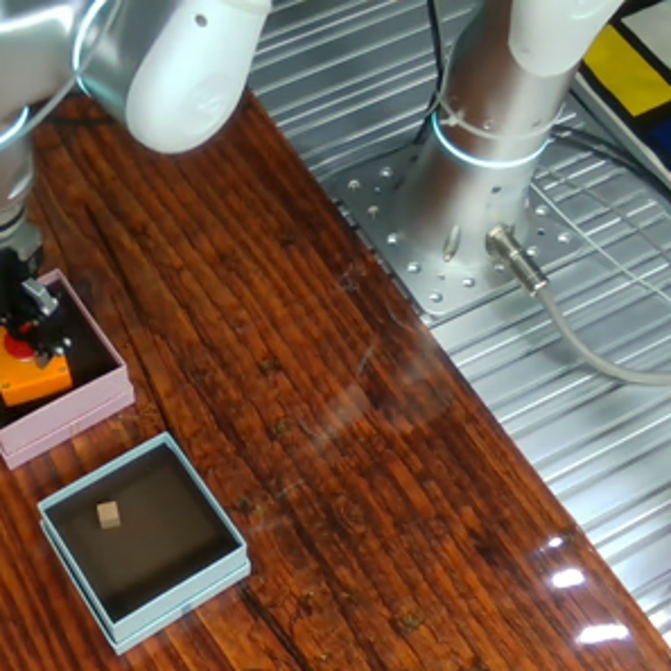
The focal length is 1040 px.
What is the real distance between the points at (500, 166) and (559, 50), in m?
0.155
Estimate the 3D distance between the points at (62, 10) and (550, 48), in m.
0.472
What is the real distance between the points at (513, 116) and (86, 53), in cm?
48.6
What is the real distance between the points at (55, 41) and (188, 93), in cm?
10.1
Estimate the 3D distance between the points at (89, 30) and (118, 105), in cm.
5.4
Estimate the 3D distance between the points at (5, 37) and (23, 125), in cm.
9.9
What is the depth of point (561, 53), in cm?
95.3
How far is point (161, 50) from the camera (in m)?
0.684
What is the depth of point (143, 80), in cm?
69.1
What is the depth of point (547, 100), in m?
1.012
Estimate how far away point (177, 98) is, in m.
0.697
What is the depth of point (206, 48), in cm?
68.6
